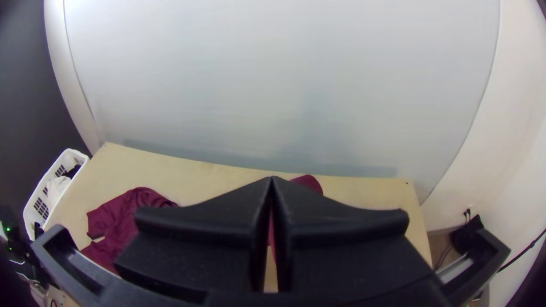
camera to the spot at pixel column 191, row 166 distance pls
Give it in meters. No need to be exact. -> 0.55
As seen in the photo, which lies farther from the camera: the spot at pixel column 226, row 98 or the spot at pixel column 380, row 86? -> spot at pixel column 226, row 98
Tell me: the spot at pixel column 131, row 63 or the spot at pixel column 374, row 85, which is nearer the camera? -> spot at pixel column 374, row 85
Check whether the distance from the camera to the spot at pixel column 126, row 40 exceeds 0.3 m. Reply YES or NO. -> YES
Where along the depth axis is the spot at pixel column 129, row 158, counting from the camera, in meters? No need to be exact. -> 0.58
